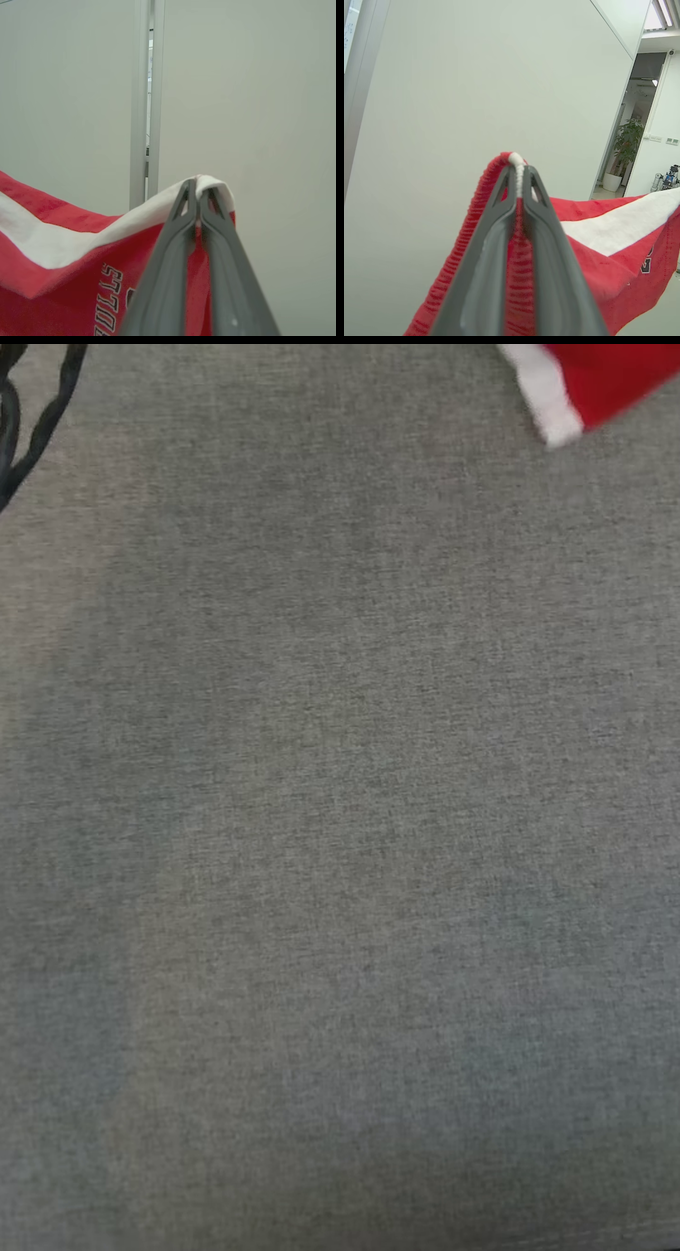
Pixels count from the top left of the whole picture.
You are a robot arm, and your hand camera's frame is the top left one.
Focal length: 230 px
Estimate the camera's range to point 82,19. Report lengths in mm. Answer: 670 millimeters.
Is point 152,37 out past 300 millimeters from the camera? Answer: Yep.
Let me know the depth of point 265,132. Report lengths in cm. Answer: 49.0 centimeters.
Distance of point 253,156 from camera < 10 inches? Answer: Nope.
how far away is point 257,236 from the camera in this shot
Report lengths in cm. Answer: 49.9 centimeters.
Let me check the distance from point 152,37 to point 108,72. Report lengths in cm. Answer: 15.1 centimeters.
